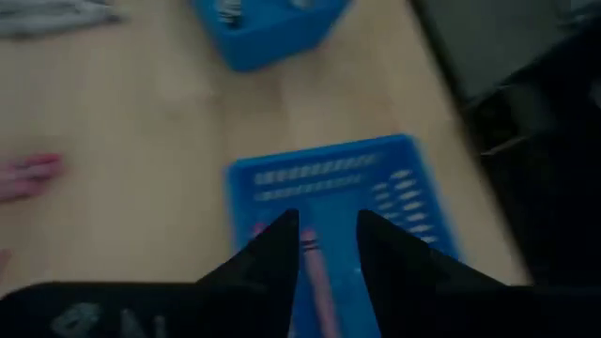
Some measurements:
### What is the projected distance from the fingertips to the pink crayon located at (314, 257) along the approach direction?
6.9 centimetres

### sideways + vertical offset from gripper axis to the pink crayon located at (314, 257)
0.3 centimetres left, then 6.3 centimetres down

